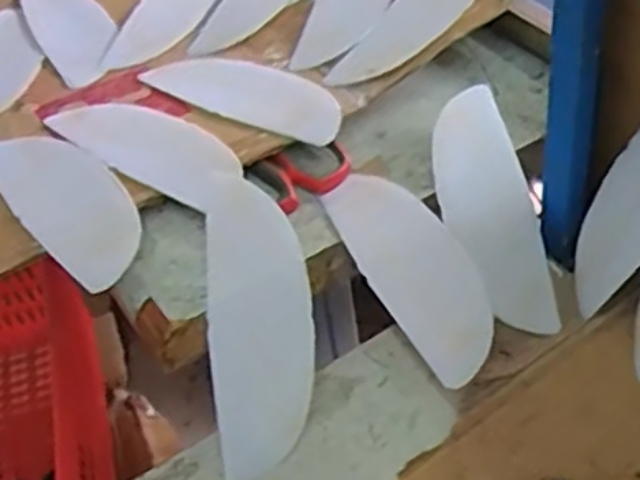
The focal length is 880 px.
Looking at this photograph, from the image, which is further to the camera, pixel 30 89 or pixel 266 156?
pixel 30 89

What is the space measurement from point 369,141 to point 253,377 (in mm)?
217

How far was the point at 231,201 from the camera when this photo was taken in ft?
2.053

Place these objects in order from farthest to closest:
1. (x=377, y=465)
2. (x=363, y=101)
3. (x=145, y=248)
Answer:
(x=363, y=101) → (x=145, y=248) → (x=377, y=465)

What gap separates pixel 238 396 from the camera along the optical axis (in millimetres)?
584

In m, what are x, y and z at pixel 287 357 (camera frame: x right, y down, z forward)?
(-0.021, 0.079, 0.592)

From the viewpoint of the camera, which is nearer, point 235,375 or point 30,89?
point 235,375

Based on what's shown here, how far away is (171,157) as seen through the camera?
2.186 feet

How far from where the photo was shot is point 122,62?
2.726ft

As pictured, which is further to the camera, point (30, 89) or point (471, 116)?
point (30, 89)

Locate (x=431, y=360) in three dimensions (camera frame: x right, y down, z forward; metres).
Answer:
(0.071, 0.076, 0.550)

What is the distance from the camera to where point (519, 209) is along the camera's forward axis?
0.649 metres

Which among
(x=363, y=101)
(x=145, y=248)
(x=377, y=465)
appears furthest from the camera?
(x=363, y=101)

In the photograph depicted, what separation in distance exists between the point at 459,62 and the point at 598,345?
0.295 m

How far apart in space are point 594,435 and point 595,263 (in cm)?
13.2

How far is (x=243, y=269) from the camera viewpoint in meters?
0.606

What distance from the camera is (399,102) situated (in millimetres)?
722

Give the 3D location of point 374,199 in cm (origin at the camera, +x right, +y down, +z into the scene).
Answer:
(4.1, -3.0, 65.2)

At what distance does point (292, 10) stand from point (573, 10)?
13.65 inches

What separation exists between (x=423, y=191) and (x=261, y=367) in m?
0.183

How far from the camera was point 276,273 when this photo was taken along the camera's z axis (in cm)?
60.5

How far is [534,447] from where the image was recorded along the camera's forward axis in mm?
545

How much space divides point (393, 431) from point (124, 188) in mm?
265
